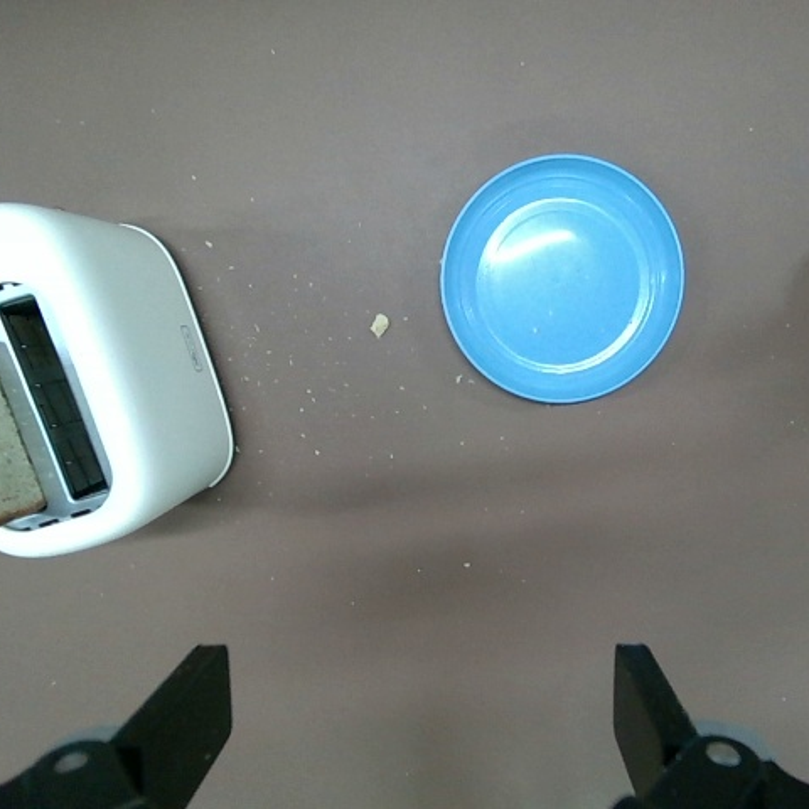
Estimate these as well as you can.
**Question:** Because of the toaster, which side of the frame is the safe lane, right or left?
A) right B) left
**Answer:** A

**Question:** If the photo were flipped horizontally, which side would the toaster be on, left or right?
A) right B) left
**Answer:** A

